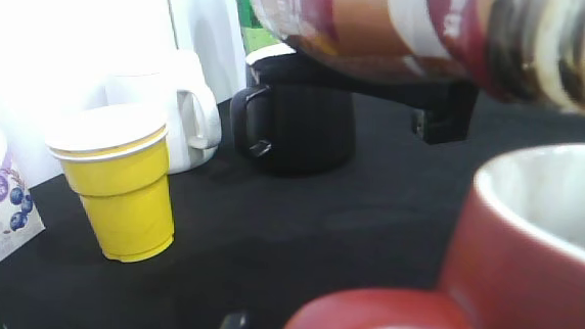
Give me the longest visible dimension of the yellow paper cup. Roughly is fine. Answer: ~10 centimetres
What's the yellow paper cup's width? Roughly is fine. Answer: ~6 centimetres
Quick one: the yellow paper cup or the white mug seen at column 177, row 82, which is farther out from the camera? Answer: the white mug
